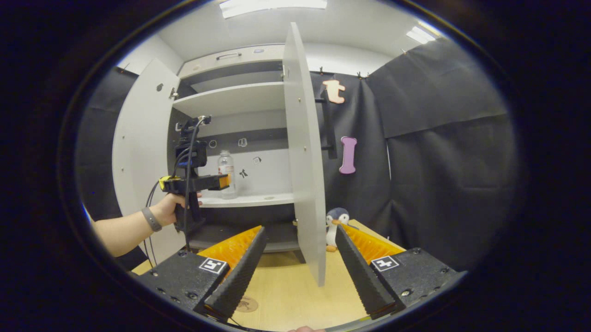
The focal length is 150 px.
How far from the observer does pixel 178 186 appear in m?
0.216

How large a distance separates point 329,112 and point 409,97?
926 mm

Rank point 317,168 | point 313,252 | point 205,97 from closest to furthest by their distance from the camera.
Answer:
point 317,168 → point 313,252 → point 205,97

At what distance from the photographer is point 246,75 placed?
518mm

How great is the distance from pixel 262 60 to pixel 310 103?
45.9cm

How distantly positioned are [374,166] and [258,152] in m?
0.838

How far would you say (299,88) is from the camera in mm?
231

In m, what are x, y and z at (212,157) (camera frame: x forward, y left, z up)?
(0.693, 0.442, 0.072)

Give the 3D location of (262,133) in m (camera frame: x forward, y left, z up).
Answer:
(0.715, 0.170, 0.210)

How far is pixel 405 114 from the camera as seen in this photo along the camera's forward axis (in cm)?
74.5

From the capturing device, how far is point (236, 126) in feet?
2.277

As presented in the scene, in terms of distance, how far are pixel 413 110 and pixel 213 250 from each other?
1142 millimetres

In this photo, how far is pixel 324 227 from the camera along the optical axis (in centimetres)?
22.4

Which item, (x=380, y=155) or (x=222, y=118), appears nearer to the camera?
(x=222, y=118)

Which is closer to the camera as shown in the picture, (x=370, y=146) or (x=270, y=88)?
(x=270, y=88)

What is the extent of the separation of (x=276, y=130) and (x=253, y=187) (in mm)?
352

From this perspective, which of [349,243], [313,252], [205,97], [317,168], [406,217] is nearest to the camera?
[349,243]

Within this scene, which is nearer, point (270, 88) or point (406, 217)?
point (270, 88)

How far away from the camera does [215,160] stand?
0.696 m

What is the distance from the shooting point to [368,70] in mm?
1001

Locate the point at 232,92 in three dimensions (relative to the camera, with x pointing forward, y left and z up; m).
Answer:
(0.440, 0.233, 0.326)

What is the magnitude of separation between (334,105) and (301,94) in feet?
3.004

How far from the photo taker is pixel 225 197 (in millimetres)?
520
